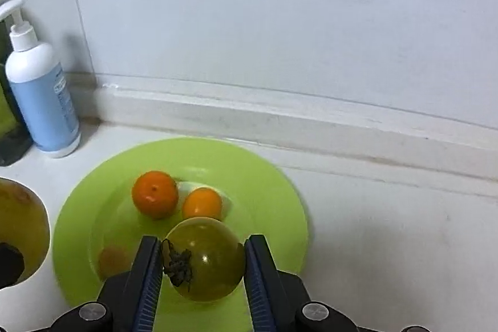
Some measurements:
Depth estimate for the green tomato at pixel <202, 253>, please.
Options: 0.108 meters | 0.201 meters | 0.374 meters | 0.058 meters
0.108 meters
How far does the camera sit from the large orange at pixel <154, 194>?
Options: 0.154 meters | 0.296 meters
0.296 meters
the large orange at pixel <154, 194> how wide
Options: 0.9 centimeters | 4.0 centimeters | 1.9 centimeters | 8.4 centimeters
4.0 centimeters
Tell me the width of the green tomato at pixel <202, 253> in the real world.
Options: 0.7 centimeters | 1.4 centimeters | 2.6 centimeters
2.6 centimeters
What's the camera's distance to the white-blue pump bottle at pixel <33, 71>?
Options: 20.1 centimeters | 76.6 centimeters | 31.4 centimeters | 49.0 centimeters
31.4 centimeters
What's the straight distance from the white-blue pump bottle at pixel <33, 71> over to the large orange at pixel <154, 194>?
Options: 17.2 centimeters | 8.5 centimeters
17.2 centimeters
